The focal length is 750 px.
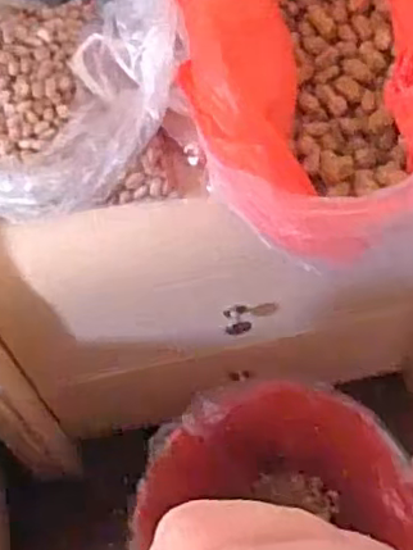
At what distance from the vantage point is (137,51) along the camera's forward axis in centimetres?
47.3

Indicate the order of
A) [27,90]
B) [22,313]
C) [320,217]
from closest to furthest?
1. [320,217]
2. [27,90]
3. [22,313]

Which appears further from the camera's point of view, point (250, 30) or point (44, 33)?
point (44, 33)

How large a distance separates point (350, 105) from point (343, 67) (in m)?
0.03

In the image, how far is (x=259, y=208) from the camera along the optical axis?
0.47 m

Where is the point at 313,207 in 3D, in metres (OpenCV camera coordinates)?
(0.068, -0.043, 0.474)

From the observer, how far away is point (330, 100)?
552 millimetres

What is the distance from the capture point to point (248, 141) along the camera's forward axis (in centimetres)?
46.3

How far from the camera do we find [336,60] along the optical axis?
0.56m

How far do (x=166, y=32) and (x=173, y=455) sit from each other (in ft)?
1.13

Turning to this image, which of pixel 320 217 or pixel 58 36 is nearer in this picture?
pixel 320 217

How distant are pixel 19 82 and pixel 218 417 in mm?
317

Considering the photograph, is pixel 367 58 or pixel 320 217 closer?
pixel 320 217

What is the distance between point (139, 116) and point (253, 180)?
0.08 metres

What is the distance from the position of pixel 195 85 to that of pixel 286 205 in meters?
0.10

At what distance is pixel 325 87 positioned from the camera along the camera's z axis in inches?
21.85

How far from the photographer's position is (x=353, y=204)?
1.552ft

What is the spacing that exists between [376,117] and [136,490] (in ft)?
1.17

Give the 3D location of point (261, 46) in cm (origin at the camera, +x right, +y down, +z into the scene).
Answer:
(3.6, -15.0, 48.9)

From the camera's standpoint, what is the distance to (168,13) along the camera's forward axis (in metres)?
0.47

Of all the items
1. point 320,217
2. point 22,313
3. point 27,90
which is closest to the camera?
point 320,217

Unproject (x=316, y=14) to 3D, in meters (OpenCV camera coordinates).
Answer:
(0.083, -0.198, 0.564)

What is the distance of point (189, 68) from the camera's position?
48.4 cm
